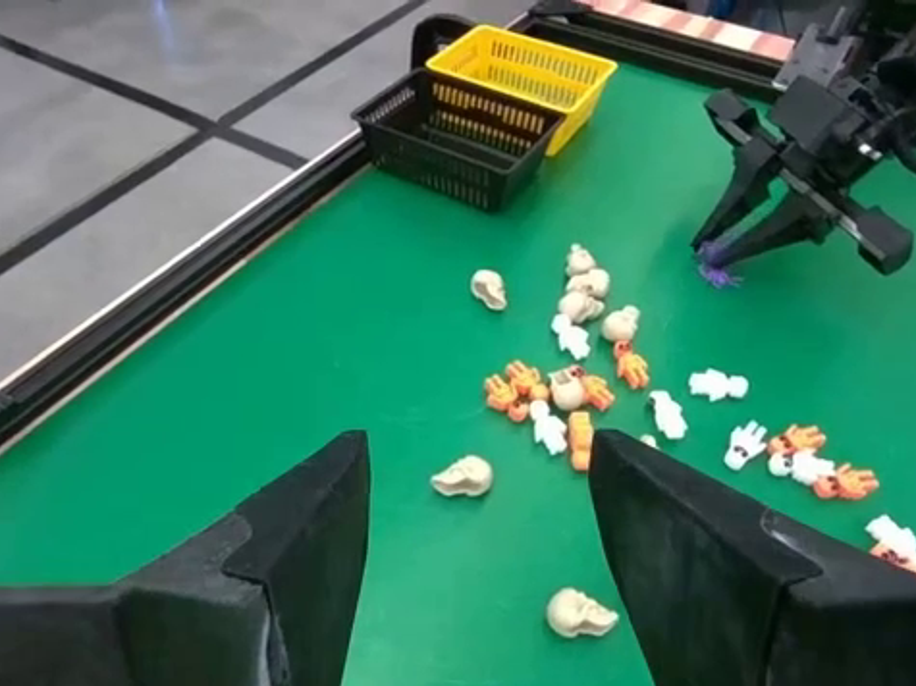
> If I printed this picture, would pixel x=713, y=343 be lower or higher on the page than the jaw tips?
In the picture, pixel x=713, y=343 appears higher than the jaw tips.
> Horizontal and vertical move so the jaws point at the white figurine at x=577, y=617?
6.5 centimetres to the right and 17.2 centimetres down in the end effector's frame.
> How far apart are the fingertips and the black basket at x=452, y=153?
About 42.9 centimetres from the black basket at x=452, y=153.
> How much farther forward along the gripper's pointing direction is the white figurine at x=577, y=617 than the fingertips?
Looks like 14.6 centimetres.
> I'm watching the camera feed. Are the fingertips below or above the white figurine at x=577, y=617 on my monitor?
The fingertips appear above the white figurine at x=577, y=617 in the shot.
